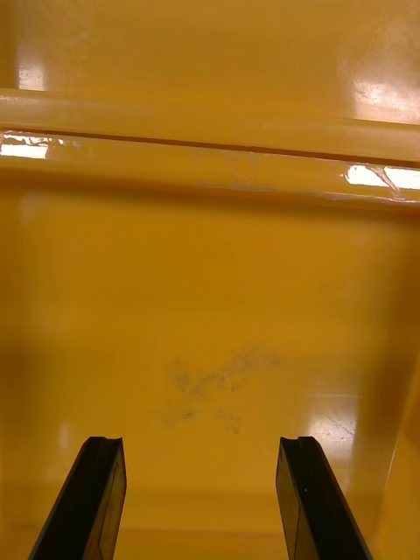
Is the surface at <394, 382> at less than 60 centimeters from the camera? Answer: Yes
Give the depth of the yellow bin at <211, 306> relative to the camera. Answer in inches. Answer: Looks like 9.1 inches.
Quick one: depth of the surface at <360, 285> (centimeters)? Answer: Close to 23.2 centimeters.
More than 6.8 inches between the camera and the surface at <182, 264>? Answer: Yes
